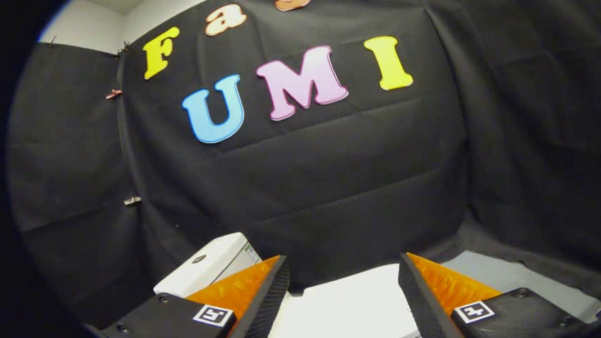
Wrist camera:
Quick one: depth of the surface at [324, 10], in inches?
The surface at [324, 10] sits about 38.8 in away.

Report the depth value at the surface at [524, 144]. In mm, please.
About 551 mm.

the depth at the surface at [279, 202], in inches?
It's about 38.9 in away.

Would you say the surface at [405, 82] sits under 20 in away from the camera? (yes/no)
No.

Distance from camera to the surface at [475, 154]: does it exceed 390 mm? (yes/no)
Yes.

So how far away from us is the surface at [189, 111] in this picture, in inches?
Roughly 41.0 in from the viewpoint.

